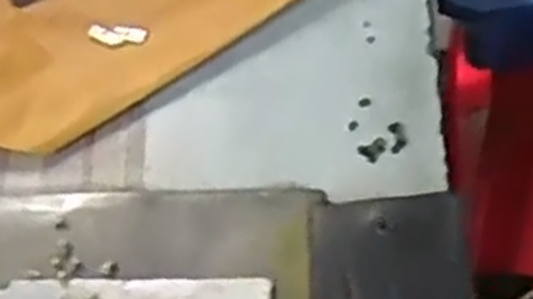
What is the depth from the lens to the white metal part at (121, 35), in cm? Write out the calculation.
Edge pixels: (87, 34), (147, 37)
True size parallel to the image plane ≈ 2.3 cm
Apparent size = √((147 − 87)² + (37 − 34)²) = 60 px
Focal length ≈ 940 px
Distance = focal length × true size / apparent size = 940 × 2.3 / 60 = 36.0 cm
